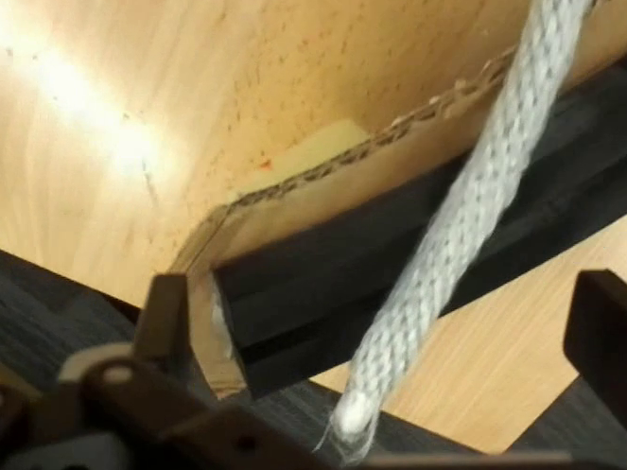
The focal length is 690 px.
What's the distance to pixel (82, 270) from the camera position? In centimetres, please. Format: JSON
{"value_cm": 44.0}

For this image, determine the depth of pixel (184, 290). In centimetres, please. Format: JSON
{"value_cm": 14.2}

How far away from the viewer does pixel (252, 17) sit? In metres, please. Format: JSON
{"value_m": 0.354}

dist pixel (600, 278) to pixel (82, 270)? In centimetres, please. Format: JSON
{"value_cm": 35.5}

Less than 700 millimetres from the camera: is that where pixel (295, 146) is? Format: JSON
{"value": true}

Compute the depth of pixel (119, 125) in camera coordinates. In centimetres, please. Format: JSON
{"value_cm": 38.8}

